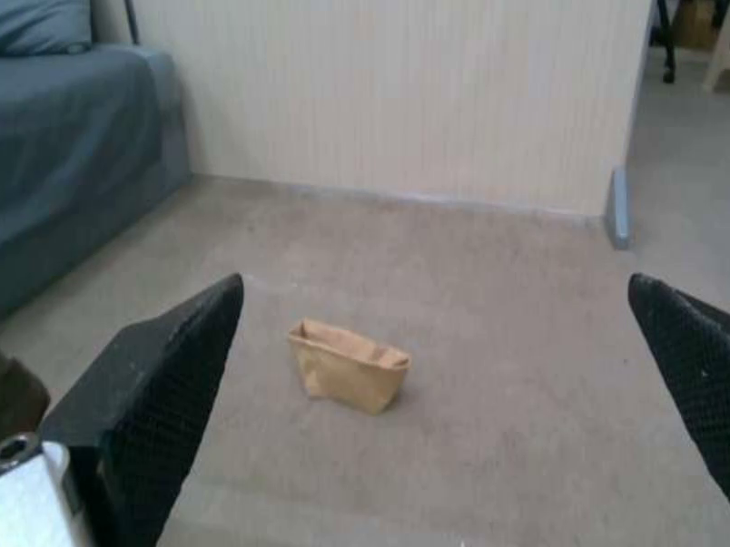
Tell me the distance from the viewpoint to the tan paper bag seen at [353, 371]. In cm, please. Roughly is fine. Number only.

66

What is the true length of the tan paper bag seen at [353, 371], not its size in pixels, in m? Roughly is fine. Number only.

0.18

